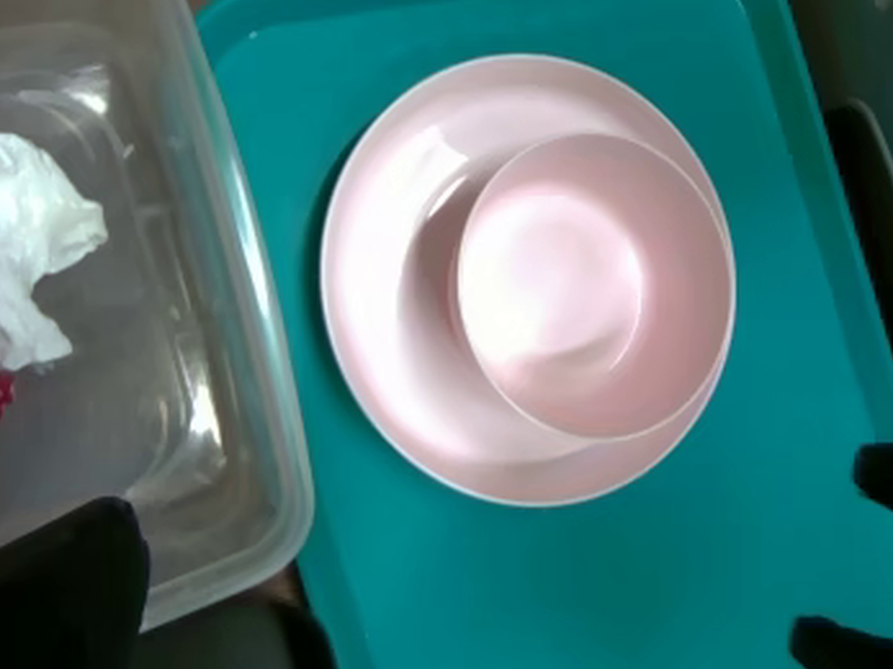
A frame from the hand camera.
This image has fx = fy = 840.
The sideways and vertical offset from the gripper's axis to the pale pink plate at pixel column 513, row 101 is 0.02 m to the left and 0.03 m down.
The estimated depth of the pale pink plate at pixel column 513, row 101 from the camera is 0.36 m.
